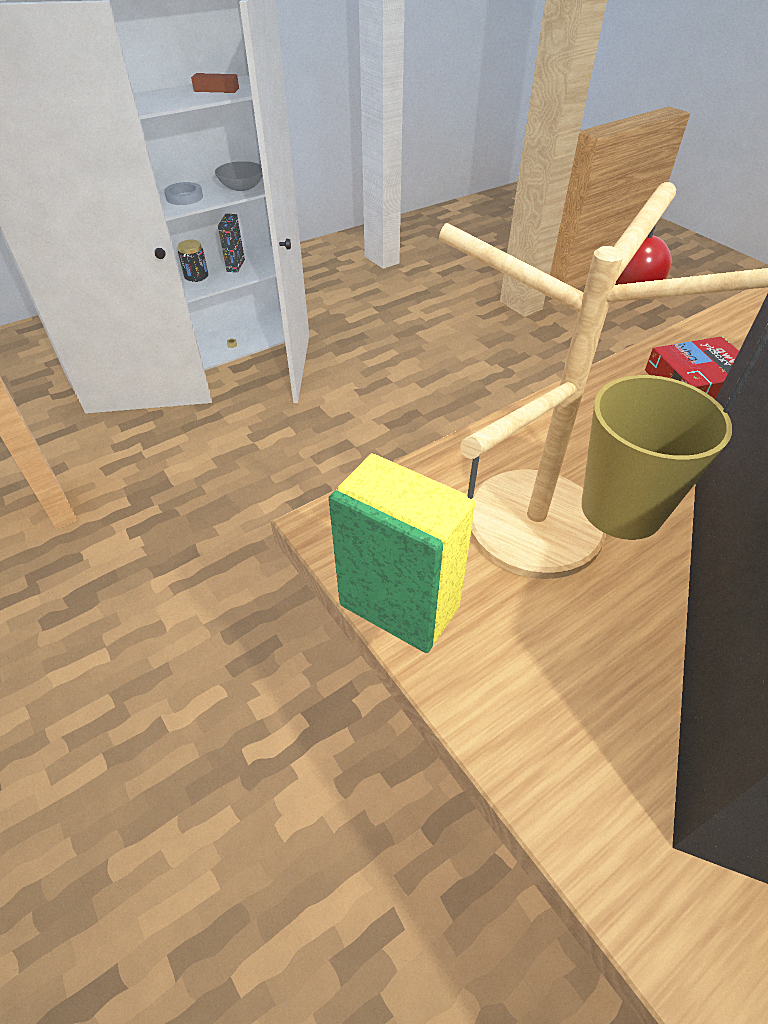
- Is the cup at pixel (640, 476) at a shallower depth than the sponge at pixel (400, 549)? Answer yes or no.
- No
- depth of the spot at (725, 427)
Give it in inches.
- 13.9 inches
- From the camera, how far is the spot at (419, 739) in inches?
- 49.3 inches
- What's the distance from my viewpoint to the spot at (687, 437) in inches?
- 15.2 inches
